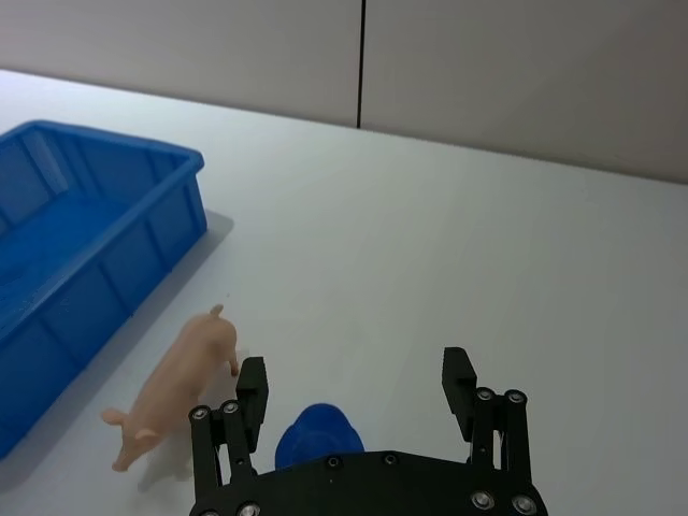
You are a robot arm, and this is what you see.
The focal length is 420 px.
Question: Camera-to-point 289,474 range?
1. 658 mm
2. 108 mm
3. 361 mm
4. 198 mm
Answer: 2.

Question: Which one is deeper in the image, point 487,86 or point 501,407?
1. point 487,86
2. point 501,407
Answer: 1.

Question: Need depth of point 597,173 from the camera.
1. 444 mm
2. 942 mm
3. 647 mm
Answer: 1.

Question: Is point 443,302 less than 100 mm from the camera?
1. No
2. Yes
Answer: 1.

